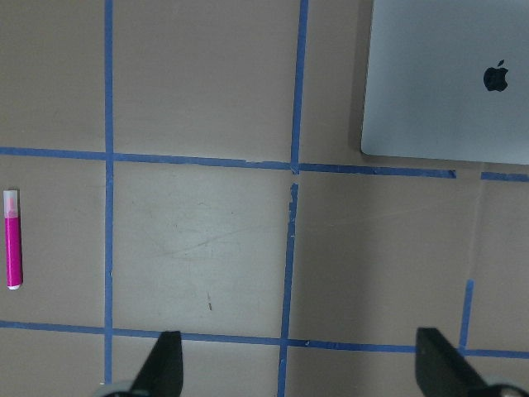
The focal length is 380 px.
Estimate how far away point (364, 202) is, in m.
0.49
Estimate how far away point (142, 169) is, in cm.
48.7
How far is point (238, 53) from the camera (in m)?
0.47
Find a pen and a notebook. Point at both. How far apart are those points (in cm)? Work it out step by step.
Pen: at (11, 239), depth ≈ 49.4 cm
Notebook: at (447, 78), depth ≈ 45.9 cm
Offset in the image plane ≈ 58.3 cm
Depth offset = 49.4 − 45.9 = 3.5 cm
Straight-line distance = √(offset in the image plane² + depth offset²) = √(58.3² + 3.5²) = 58.4 cm
